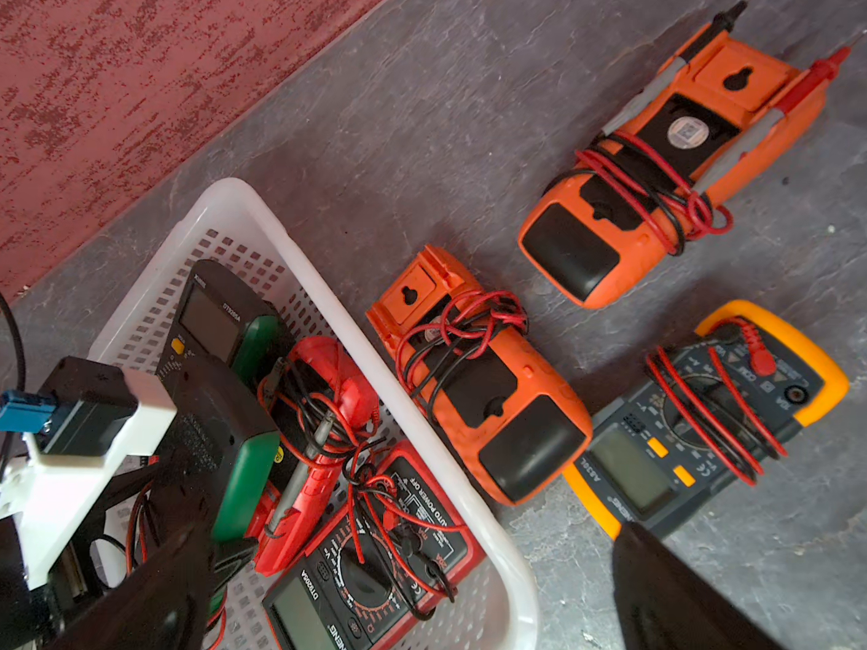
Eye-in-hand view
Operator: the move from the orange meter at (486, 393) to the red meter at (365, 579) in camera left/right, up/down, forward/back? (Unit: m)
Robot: Left by 0.078 meters / down by 0.120 meters / forward by 0.019 meters.
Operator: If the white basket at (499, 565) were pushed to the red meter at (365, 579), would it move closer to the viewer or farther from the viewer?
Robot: Farther.
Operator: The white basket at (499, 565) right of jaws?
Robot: Yep.
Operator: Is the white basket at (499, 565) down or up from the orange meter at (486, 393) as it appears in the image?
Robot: Down.
